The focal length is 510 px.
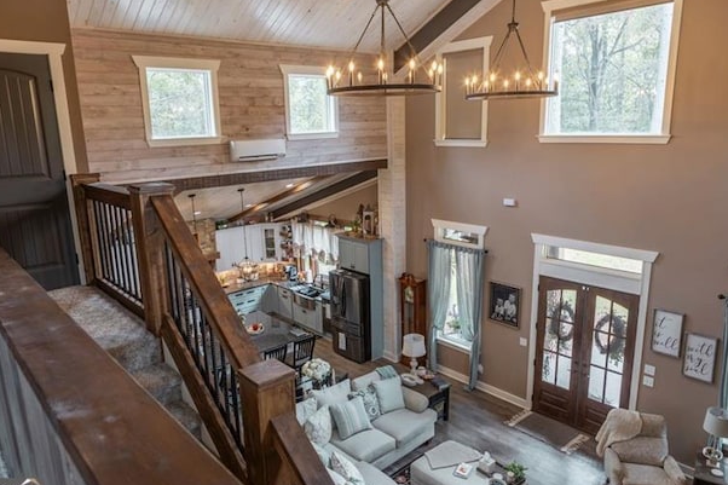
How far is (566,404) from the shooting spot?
749 cm

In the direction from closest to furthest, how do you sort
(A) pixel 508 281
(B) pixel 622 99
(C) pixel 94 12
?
1. (C) pixel 94 12
2. (B) pixel 622 99
3. (A) pixel 508 281

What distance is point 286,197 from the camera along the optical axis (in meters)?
11.5

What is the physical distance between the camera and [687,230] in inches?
235

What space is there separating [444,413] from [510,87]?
15.6ft

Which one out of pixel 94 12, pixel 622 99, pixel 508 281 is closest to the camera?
pixel 94 12

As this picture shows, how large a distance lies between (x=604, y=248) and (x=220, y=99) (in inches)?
209

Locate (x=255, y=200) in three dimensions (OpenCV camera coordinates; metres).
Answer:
(-2.44, -0.95, 11.43)

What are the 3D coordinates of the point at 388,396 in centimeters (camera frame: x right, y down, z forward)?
(34, 213, 707)

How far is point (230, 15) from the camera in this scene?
6065 millimetres

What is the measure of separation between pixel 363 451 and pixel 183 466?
5.75 m

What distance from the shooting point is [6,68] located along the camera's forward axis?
4.37 metres

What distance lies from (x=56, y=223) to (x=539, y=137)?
5.89m

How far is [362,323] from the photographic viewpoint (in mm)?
9461

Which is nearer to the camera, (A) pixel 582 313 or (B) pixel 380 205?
(A) pixel 582 313

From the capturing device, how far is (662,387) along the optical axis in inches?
255

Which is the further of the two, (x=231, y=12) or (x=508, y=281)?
(x=508, y=281)

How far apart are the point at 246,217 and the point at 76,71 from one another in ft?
23.5

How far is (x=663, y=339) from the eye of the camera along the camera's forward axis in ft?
20.8

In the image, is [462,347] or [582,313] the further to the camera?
[462,347]

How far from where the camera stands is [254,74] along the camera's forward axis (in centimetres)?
682

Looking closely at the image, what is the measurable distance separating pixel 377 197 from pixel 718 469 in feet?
21.2

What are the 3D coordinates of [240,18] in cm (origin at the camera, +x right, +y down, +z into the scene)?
(-151, -272, 620)
